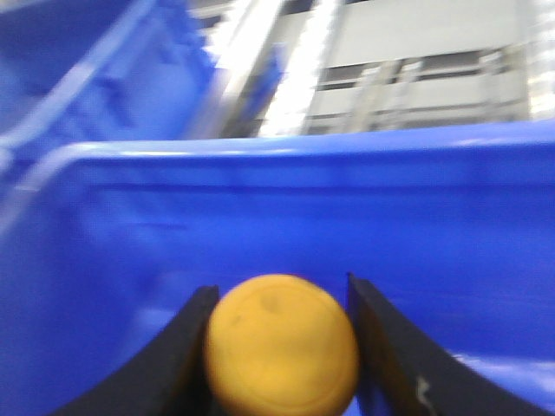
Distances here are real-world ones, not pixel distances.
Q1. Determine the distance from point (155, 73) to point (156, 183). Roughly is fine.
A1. 24 centimetres.

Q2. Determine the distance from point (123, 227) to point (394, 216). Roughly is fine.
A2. 22 centimetres.

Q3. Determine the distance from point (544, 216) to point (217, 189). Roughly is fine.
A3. 19 centimetres.

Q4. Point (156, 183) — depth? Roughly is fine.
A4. 30 centimetres.

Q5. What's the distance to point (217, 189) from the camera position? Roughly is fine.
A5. 29 centimetres.

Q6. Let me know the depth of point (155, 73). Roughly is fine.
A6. 49 centimetres.

